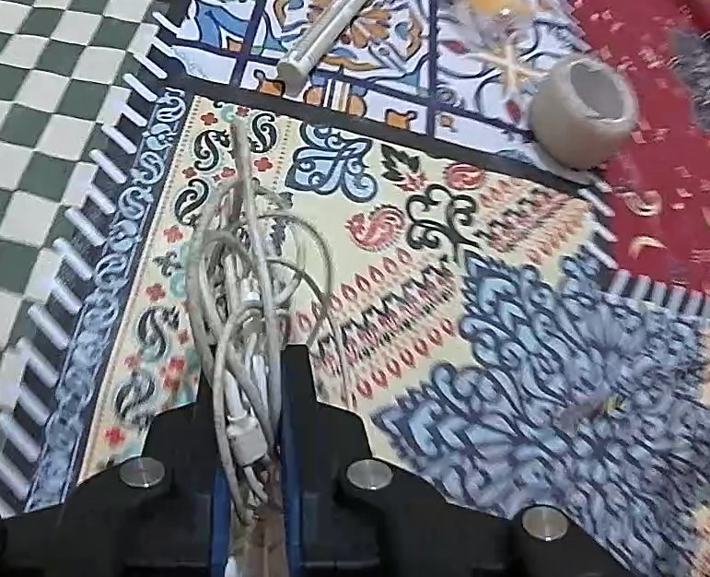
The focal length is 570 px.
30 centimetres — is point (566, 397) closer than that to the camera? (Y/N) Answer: Y
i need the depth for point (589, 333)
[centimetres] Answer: 17.2 centimetres
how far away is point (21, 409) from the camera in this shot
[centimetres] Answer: 12.1 centimetres
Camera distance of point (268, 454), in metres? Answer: 0.107 metres
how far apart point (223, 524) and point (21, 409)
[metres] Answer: 0.075 metres
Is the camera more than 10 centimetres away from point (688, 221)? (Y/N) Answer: Y
